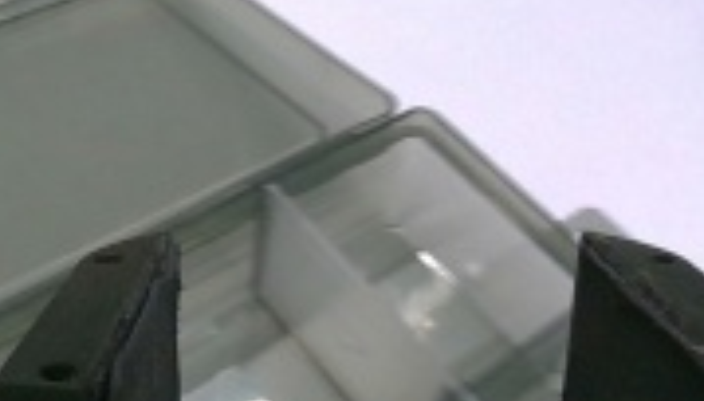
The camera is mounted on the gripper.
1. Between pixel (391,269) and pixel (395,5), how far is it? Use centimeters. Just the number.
11.5
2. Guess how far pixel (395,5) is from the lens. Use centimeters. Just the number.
30.9
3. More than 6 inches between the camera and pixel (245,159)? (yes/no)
yes
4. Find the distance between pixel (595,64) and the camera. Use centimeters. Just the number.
30.5
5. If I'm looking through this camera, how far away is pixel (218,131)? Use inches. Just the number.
9.8
